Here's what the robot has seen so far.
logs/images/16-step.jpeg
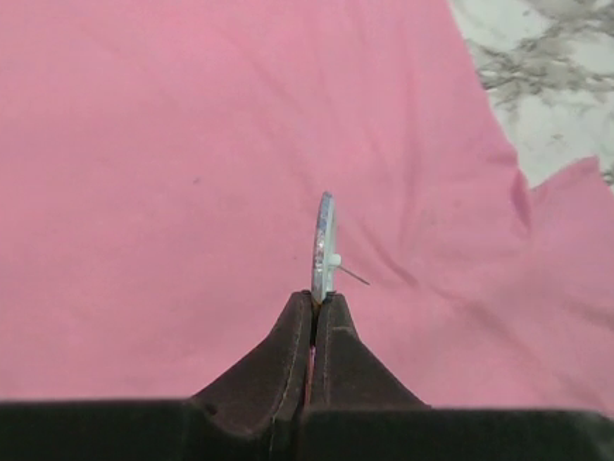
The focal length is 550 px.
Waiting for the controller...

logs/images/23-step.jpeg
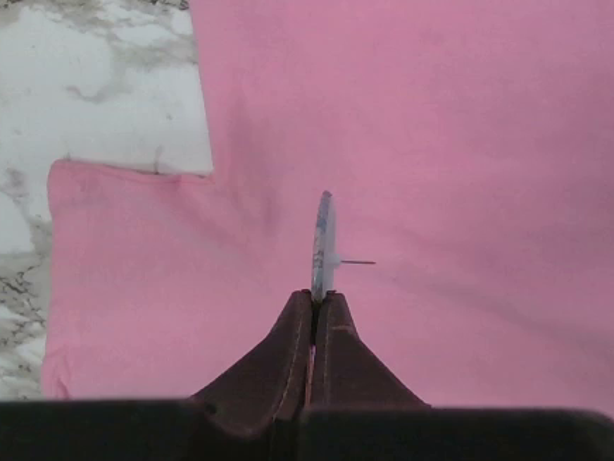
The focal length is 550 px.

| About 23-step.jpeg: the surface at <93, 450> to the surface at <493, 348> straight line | 0.236 metres |
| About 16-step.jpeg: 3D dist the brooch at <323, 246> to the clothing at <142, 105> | 0.300 metres |
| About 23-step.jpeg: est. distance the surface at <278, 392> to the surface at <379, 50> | 0.181 metres |
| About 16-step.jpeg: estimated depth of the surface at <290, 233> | 0.408 metres |
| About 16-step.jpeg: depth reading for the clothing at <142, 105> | 0.399 metres |
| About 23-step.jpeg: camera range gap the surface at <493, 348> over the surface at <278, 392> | 0.162 metres |
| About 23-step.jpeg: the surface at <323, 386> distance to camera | 0.085 metres |
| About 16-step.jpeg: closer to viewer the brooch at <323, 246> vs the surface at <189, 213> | the brooch at <323, 246> |
